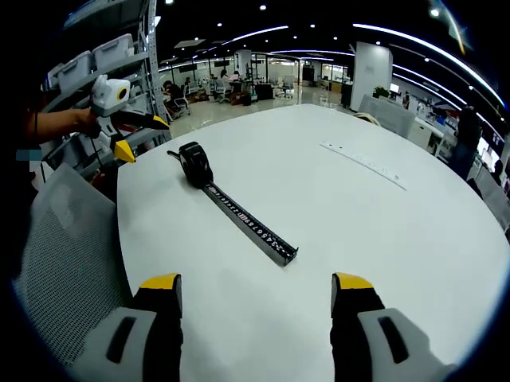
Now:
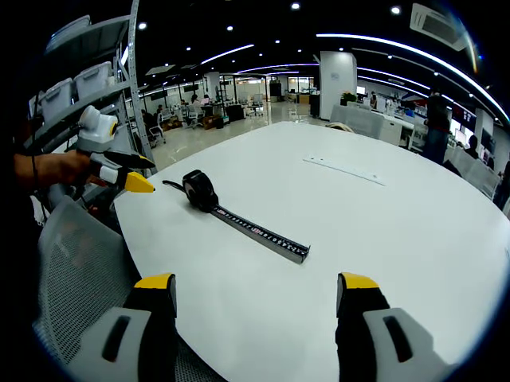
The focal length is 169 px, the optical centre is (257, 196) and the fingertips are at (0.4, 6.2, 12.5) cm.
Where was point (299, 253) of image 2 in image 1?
[284, 254]
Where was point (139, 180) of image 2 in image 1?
[122, 149]
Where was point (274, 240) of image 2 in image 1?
[259, 232]
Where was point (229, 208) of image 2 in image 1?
[223, 186]
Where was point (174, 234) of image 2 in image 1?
[164, 208]
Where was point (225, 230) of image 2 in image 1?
[213, 211]
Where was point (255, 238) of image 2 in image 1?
[240, 226]
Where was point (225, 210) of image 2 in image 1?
[217, 188]
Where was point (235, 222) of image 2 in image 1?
[223, 203]
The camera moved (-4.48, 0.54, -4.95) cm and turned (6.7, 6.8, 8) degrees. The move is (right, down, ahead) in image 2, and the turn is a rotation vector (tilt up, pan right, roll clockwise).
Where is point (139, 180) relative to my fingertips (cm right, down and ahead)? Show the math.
Same point in image 1: (122, 149)
Lens distortion: too large to triangulate
Depth ≈ 20.8 cm
Right of the camera ≈ -18.0 cm
Down from the camera ≈ -2.4 cm
From the fingertips = (right, down, depth) - fingertips = (-18.0, -2.4, 20.8) - (0.4, 6.2, 12.5) = (-18.4, -8.6, 8.3) cm
Between the fingers? no
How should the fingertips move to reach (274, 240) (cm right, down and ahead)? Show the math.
Same point in image 1: (259, 232)
Lens distortion: small
Without the rotation = (259, 232) rotated by (-6.7, -6.8, -8) degrees = (245, 254)
Disparity in x = 245 - 274 = -29 px
Pixels from centre = 245 - 257 = -12 px
Depth = (focal length · move right - pixels from centre · move ahead) / disparity = (169 · (-4.48) - (-12) · (-4.95)) / (-29) = (-757.12 - 59.4) / (-29) = -816.52 / (-29) = 28.2 cm
Right of the camera ≈ 2.8 cm
Down from the camera ≈ 7.6 cm
From the fingertips = (right, down, depth) - fingertips = (2.8, 7.6, 28.2) - (0.4, 6.2, 12.5) = (2.4, 1.4, 15.7) cm
Between the fingers? no
